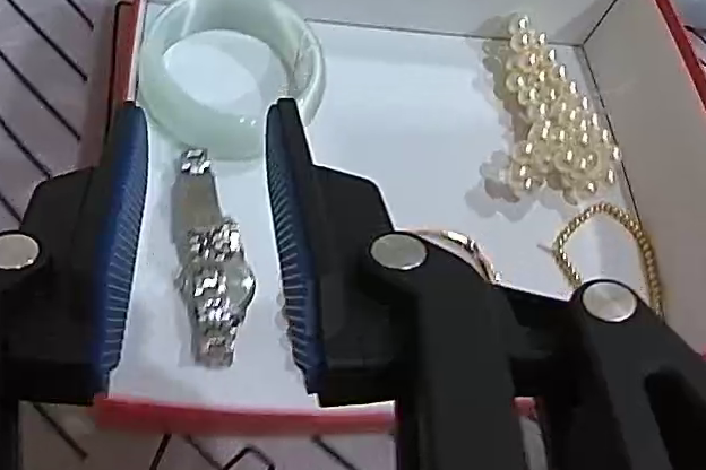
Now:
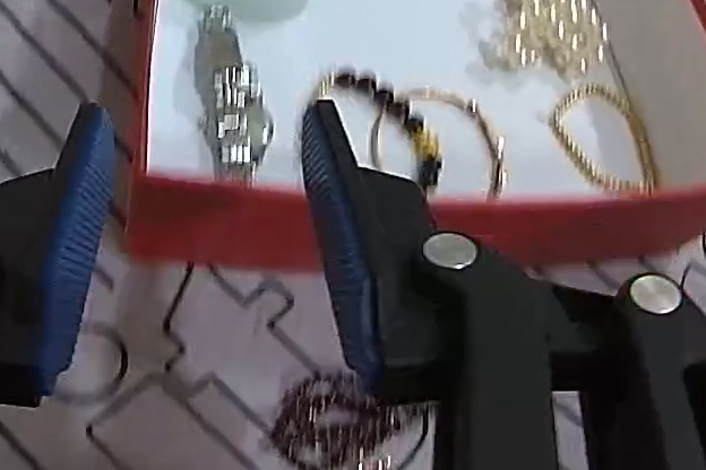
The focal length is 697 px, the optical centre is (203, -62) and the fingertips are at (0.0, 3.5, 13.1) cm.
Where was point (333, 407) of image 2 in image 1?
out of view
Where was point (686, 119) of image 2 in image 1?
[696, 243]
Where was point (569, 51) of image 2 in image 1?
[577, 173]
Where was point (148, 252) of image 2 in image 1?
[123, 425]
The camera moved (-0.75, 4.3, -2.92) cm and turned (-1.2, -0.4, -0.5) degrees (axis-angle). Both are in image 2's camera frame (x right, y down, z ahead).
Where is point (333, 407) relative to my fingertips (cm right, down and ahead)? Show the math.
Match in image 1: out of view, so can't triangulate
Depth by eye: about 17.5 cm
Right of the camera: about 4.0 cm
Down from the camera: about 14.3 cm
Offset = (right, down, depth) - fingertips = (4.0, 14.3, 17.5) - (0.0, 3.5, 13.1) = (4.0, 10.8, 4.4) cm
Between the fingers? no
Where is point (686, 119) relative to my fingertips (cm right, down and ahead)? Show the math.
Match in image 1: (696, 243)
Lens distortion: too large to triangulate
Depth by eye: about 23.4 cm
Right of the camera: about 20.2 cm
Down from the camera: about 7.6 cm
Offset = (right, down, depth) - fingertips = (20.2, 7.6, 23.4) - (0.0, 3.5, 13.1) = (20.2, 4.1, 10.3) cm
Between the fingers? no
